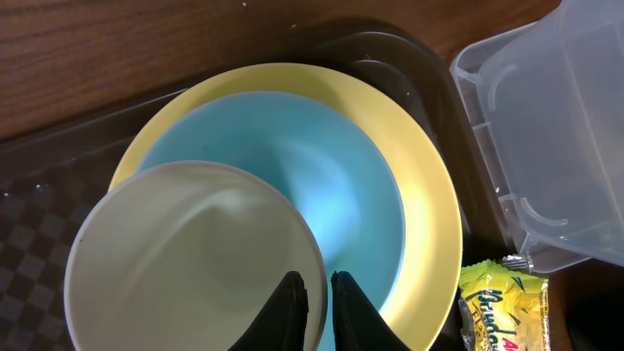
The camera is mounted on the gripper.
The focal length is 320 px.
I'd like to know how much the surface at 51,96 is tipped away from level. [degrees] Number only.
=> 0
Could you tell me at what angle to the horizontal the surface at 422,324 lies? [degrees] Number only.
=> 27
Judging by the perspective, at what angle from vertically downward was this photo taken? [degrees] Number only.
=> 4
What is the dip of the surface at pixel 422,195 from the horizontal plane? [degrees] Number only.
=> 18
